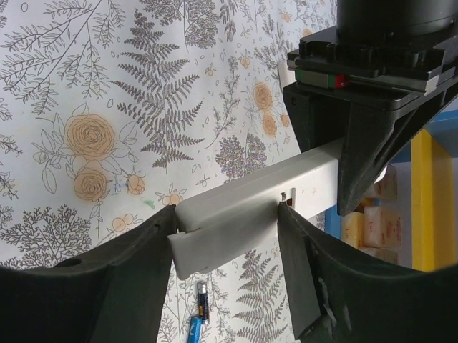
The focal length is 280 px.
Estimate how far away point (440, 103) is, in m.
0.156
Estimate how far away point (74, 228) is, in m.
0.225
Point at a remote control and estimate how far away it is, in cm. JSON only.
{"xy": [243, 210], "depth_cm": 13.3}
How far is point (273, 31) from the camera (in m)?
0.420
